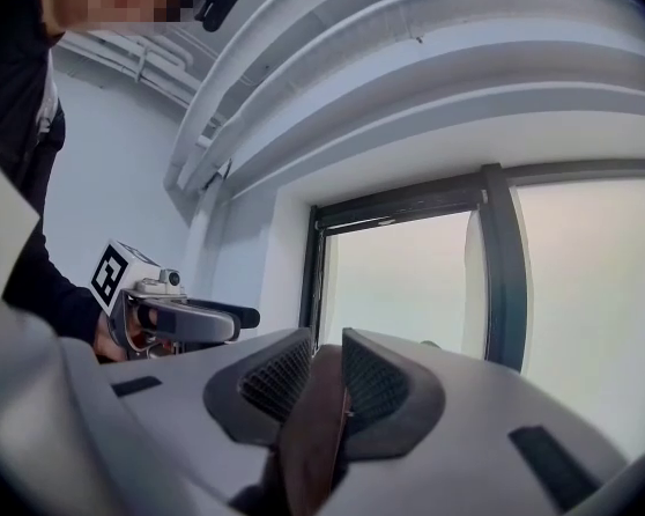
the spot at (420,103) camera depth (millimeters): 440
shallower of the spot at (434,102) and the spot at (304,186): spot at (434,102)
the spot at (420,103) ↔ the spot at (406,327) distance (millimeters): 883
how much farther the spot at (200,213) is than the spot at (186,153) (millimeters): 259
distance from camera to the spot at (328,315) (millimeters): 930
the spot at (406,327) depth estimate (millimeters): 685
